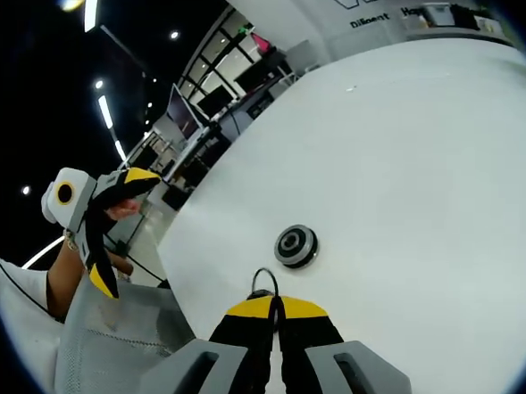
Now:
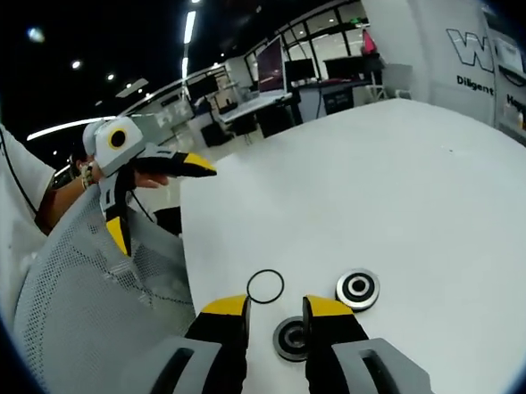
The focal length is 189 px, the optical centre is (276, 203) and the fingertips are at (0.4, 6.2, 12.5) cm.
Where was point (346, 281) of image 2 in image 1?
[280, 241]
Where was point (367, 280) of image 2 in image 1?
[296, 232]
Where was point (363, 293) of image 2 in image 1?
[296, 245]
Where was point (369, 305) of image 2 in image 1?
[308, 255]
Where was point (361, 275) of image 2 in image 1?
[292, 231]
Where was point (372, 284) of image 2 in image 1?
[303, 234]
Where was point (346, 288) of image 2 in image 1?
[280, 248]
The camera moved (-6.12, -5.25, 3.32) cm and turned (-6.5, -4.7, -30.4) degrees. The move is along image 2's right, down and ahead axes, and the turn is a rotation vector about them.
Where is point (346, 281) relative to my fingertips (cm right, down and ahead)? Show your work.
Same point in image 1: (280, 241)
Lens distortion: too large to triangulate
Depth by eye ≈ 15.7 cm
Right of the camera ≈ 6.6 cm
Down from the camera ≈ 7.2 cm
Offset = (right, down, depth) − fingertips = (6.6, 7.2, 15.7) − (0.4, 6.2, 12.5) = (6.2, 1.0, 3.2) cm
Between the fingers? no
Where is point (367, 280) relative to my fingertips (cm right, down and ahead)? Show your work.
Same point in image 1: (296, 232)
Lens distortion: too large to triangulate
Depth by eye ≈ 15.0 cm
Right of the camera ≈ 8.4 cm
Down from the camera ≈ 7.1 cm
Offset = (right, down, depth) − fingertips = (8.4, 7.1, 15.0) − (0.4, 6.2, 12.5) = (8.0, 0.9, 2.5) cm
Between the fingers? no
